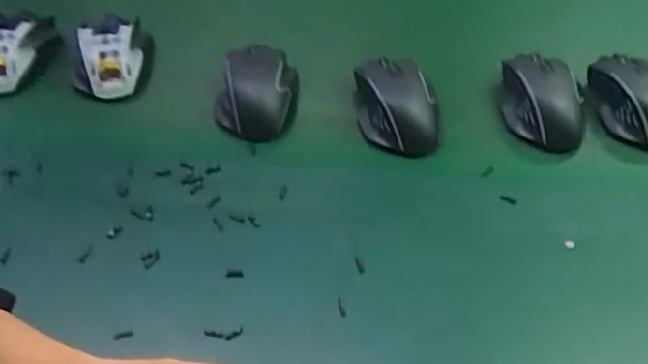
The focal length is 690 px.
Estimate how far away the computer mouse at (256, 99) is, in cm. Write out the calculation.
Endpoints: (257, 44), (257, 142)
True size ≈ 9.7 cm
Size in pixels = 142 - 44 = 98 px
Distance from the camera = focal length · true size / size in pixels = 690 · 9.7 / 98 = 68.3 cm
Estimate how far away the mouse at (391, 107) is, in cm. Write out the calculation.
Endpoints: (403, 59), (403, 155)
True size ≈ 9.2 cm
Size in pixels = 155 - 59 = 96 px
Distance from the camera = focal length · true size / size in pixels = 690 · 9.2 / 96 = 66.1 cm
